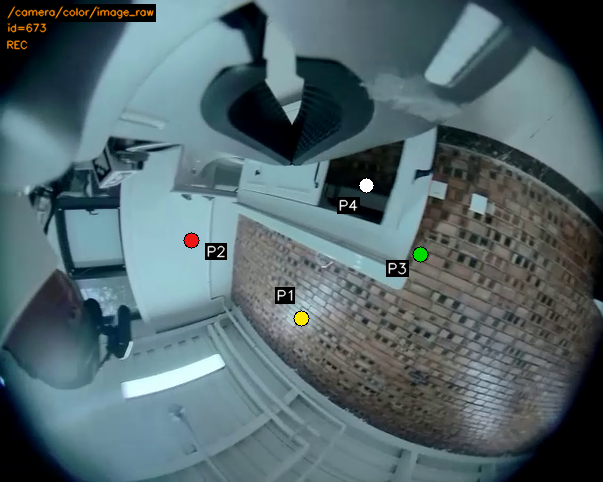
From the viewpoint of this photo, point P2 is 1.5 metres away.
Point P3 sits 0.6 metres from the camera.
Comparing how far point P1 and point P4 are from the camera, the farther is point P1.
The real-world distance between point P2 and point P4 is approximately 1.8 metres.
